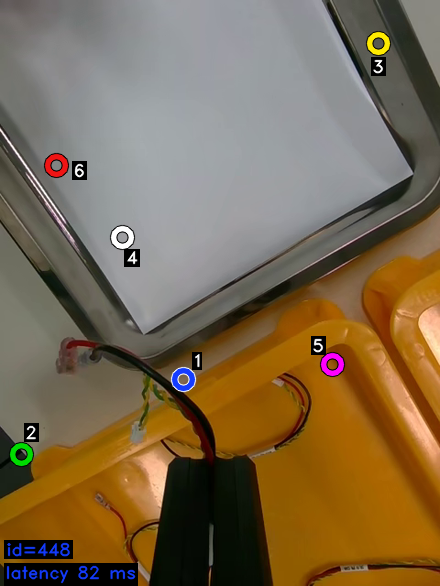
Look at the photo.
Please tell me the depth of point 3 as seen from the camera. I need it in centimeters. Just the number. 19.7
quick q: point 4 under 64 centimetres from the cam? yes
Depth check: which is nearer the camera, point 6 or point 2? point 6
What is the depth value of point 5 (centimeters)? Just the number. 27.3
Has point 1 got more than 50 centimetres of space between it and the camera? no
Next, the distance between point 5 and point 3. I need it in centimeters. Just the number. 20.6
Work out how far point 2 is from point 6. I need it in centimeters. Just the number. 25.6
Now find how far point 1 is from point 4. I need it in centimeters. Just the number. 12.0
